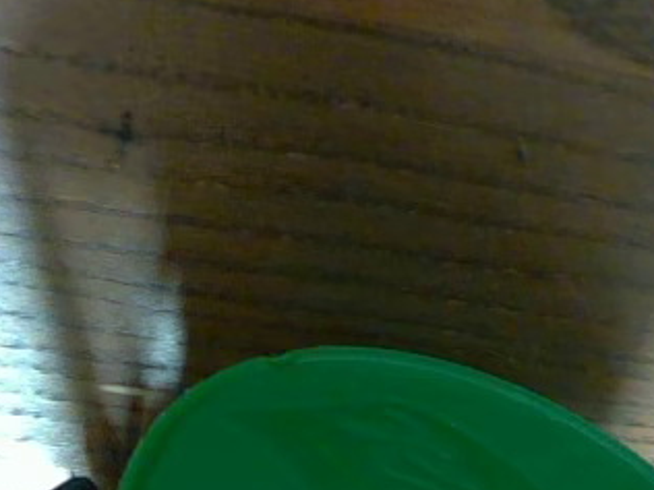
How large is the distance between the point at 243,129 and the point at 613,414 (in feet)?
0.217

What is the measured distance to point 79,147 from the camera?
8.1 cm

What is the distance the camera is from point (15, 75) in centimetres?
7.8

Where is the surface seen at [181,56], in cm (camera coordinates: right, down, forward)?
(-1.6, -2.1, 7.8)

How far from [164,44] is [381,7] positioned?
0.024 meters

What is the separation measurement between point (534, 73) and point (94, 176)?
53 millimetres

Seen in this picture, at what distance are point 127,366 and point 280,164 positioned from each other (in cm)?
3.5

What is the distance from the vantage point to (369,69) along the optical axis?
0.255 feet

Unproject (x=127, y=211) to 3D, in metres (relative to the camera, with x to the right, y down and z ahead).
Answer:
(-0.024, -0.004, 0.084)

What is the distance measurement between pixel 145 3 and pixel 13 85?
18 mm

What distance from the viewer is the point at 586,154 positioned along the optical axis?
0.081 m

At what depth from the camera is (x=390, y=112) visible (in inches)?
3.13

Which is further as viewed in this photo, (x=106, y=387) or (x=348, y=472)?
(x=106, y=387)

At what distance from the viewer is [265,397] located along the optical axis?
7.8 cm

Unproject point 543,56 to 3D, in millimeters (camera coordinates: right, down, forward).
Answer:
(25, -22, 77)

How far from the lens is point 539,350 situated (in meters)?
0.091

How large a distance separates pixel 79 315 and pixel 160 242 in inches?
0.60

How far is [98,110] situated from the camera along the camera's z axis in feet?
0.262

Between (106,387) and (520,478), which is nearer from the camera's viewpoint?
(520,478)

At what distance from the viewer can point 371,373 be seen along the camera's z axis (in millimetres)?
81
